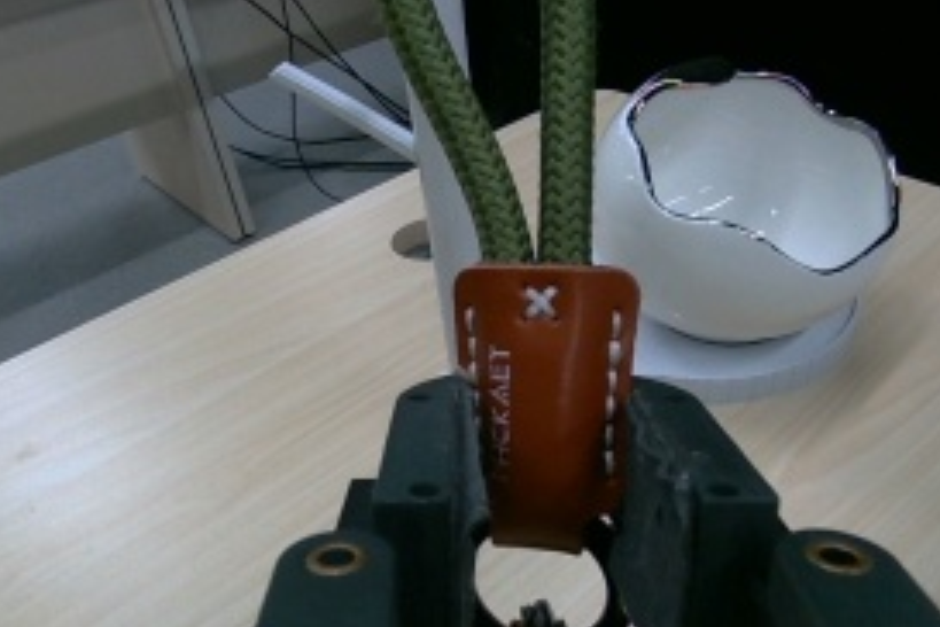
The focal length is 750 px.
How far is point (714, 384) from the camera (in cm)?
34.2
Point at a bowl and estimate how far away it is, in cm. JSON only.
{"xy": [742, 177], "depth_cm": 38.5}
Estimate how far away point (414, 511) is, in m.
0.072
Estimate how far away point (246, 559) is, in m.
0.306
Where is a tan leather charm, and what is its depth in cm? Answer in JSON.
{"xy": [545, 315], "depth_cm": 8.8}
